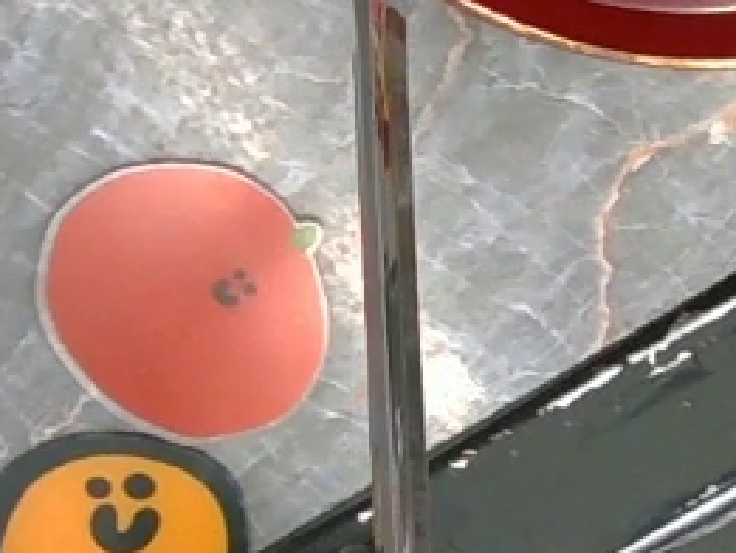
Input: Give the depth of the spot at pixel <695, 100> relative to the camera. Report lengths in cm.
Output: 35.2
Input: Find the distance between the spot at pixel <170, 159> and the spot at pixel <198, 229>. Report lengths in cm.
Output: 2.1
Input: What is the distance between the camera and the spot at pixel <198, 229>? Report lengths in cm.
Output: 36.6
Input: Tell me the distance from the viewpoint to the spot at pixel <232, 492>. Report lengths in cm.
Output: 39.7
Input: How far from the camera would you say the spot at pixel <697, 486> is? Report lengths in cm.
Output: 39.5
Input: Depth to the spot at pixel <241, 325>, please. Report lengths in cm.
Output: 37.7
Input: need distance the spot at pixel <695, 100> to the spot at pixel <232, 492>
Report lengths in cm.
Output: 18.8
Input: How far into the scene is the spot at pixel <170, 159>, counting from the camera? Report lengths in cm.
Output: 36.0
